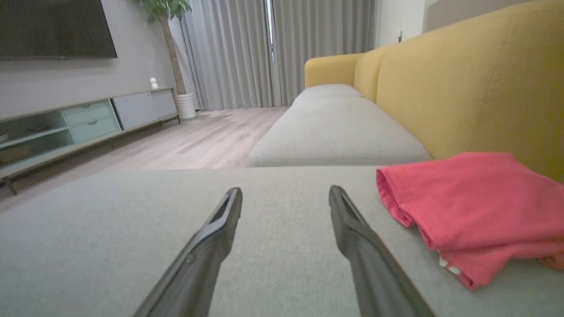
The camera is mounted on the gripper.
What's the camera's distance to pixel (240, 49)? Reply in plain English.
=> The range from the camera to pixel (240, 49) is 3.454 meters.
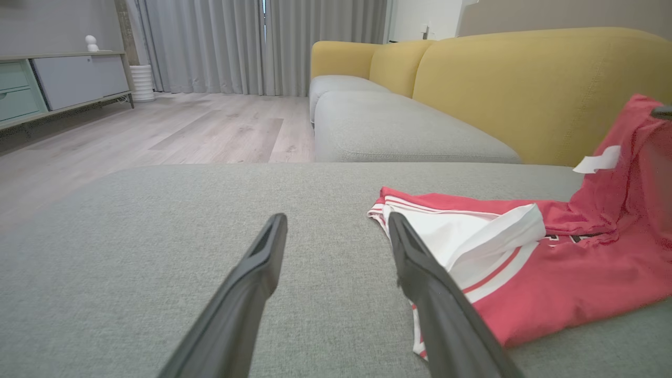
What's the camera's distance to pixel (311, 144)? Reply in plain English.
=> The range from the camera to pixel (311, 144) is 1.713 meters.
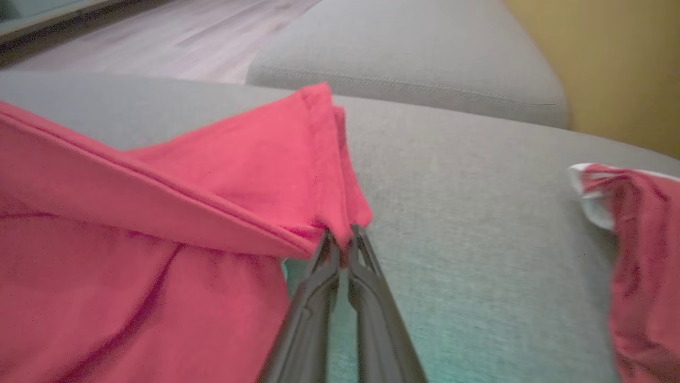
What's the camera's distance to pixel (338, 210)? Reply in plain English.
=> The range from the camera to pixel (338, 210) is 0.108 meters.
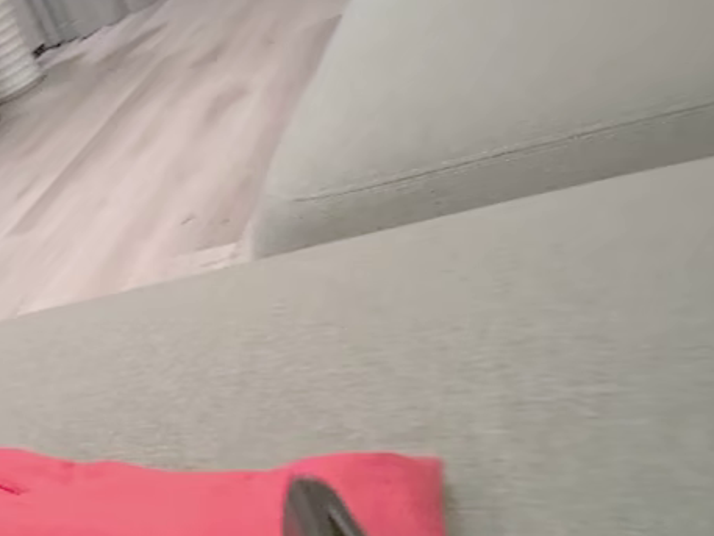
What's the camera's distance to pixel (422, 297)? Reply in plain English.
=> The range from the camera to pixel (422, 297) is 0.352 meters.
